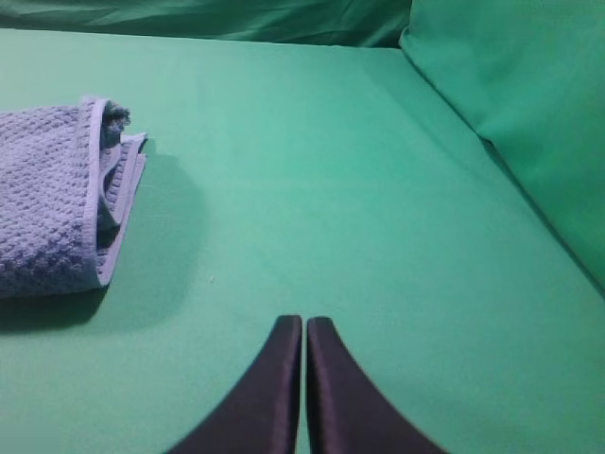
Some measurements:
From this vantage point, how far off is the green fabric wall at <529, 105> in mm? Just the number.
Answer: 399
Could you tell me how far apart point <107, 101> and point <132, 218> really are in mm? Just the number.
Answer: 90
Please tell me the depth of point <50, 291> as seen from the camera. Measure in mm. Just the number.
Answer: 271
